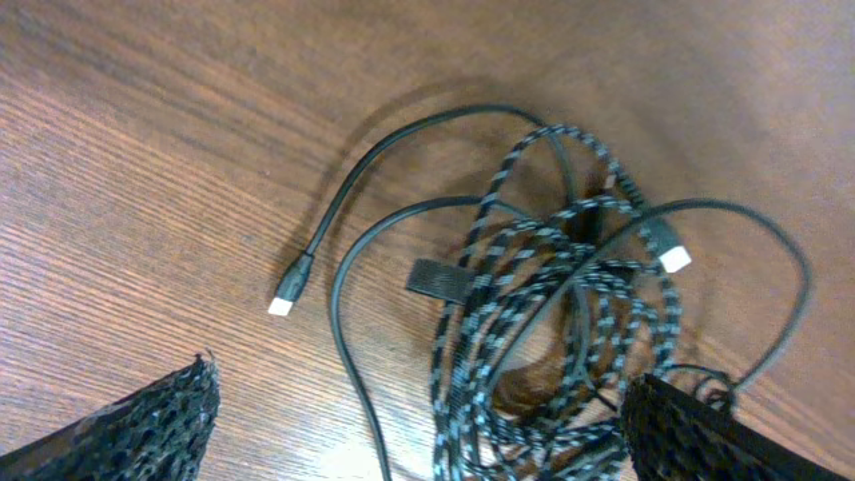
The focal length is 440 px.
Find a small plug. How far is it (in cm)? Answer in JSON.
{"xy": [295, 278], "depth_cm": 17.6}
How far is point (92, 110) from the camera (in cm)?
14.9
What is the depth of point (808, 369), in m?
0.315
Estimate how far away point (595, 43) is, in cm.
21.4
